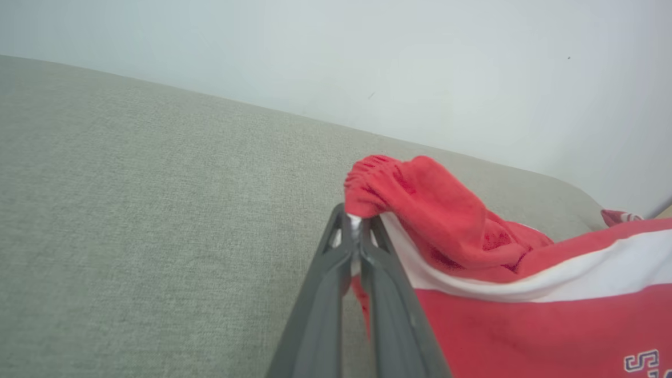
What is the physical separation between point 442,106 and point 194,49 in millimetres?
493

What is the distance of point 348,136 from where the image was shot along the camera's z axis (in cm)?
37.8

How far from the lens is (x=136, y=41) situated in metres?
0.466

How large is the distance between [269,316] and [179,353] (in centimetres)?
4.8

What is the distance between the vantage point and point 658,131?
0.725 metres

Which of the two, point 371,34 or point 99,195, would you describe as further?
point 371,34

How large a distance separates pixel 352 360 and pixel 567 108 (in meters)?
0.798

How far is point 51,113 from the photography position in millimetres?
237

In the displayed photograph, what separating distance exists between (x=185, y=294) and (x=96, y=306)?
0.136 feet

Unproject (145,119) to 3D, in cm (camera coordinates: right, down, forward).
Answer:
(-18.1, -6.7, 26.9)

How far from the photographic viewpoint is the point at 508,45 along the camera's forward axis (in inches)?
21.42

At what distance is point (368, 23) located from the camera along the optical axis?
0.494m

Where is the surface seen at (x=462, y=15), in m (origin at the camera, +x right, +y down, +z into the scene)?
(0.230, -0.316, 0.501)

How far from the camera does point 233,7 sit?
0.456 meters

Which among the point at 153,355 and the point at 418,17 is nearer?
the point at 153,355

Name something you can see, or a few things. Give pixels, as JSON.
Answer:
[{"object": "bunched fabric", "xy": [435, 214]}, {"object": "elastic waistband", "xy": [372, 180]}]

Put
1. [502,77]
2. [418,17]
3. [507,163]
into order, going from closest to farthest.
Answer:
[418,17], [502,77], [507,163]

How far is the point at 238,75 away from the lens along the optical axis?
0.521 m
